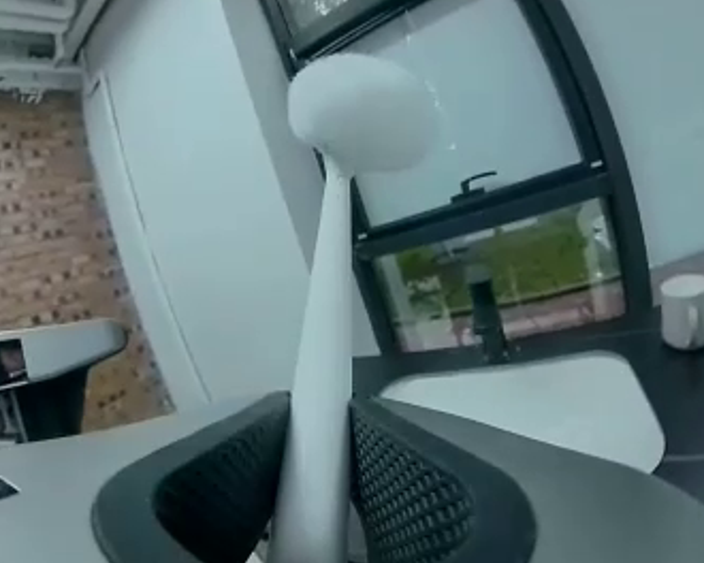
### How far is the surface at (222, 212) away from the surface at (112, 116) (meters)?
1.24

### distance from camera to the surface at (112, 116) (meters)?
1.58

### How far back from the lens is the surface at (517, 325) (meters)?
1.34

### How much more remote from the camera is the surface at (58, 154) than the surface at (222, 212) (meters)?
0.31

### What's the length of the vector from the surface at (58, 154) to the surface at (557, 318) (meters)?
3.18

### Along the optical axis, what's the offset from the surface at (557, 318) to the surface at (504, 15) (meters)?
-0.32

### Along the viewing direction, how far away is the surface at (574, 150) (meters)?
1.03

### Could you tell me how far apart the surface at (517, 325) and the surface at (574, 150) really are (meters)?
0.74

